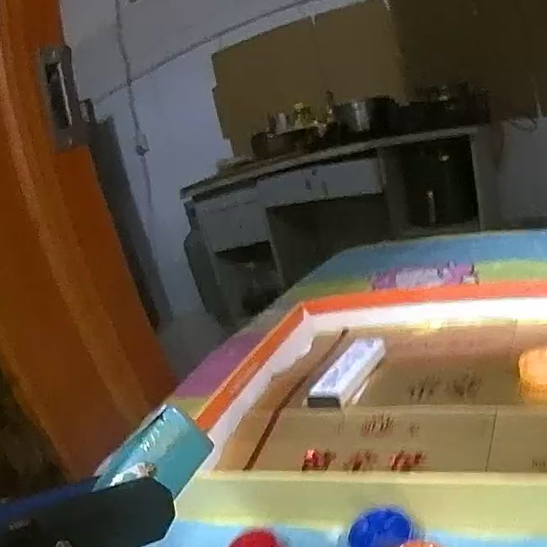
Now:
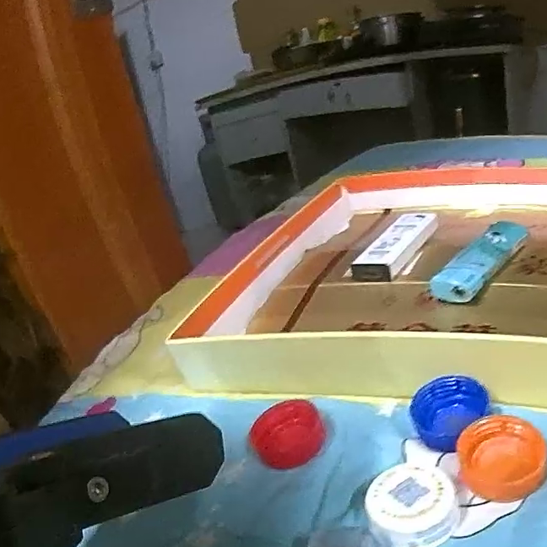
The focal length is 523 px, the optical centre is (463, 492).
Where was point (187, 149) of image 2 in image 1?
[174, 236]
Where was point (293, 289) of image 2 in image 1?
[260, 415]
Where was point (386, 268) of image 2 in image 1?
[336, 398]
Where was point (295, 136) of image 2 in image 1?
[275, 224]
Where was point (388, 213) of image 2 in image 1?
[345, 335]
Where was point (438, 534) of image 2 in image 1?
out of view
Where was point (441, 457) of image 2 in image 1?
out of view
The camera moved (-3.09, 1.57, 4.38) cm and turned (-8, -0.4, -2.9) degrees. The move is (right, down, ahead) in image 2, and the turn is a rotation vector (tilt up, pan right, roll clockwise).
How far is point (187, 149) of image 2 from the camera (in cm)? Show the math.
In image 1: (174, 236)
Lens distortion: too large to triangulate
Depth ≈ 203.5 cm
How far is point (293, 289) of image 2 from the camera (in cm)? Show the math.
In image 1: (260, 415)
Lens distortion: too large to triangulate
Depth ≈ 28.5 cm
